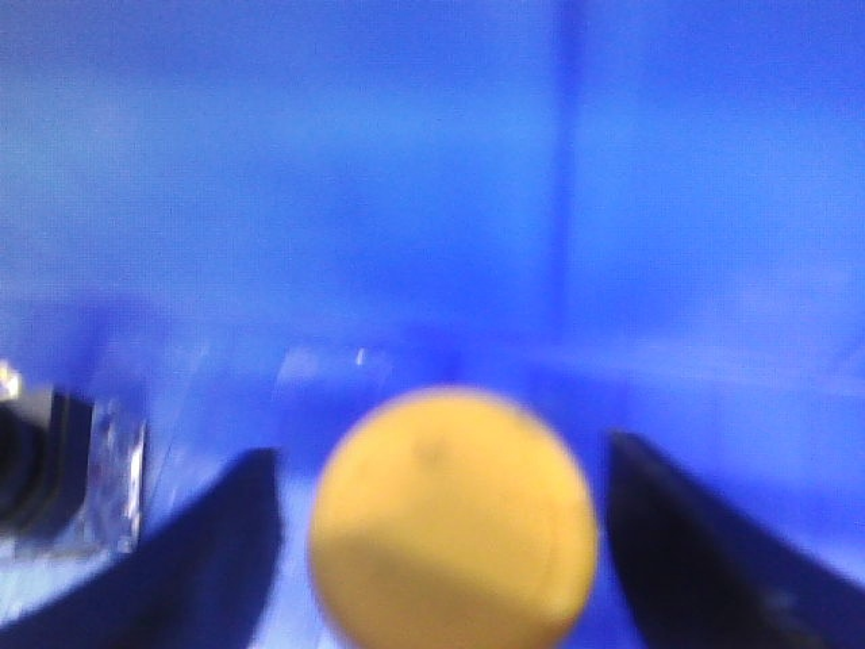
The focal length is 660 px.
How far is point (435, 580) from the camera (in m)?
0.08
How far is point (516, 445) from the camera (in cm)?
9.1
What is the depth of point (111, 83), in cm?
11.5
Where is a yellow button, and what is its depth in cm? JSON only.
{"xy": [454, 527], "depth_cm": 8.6}
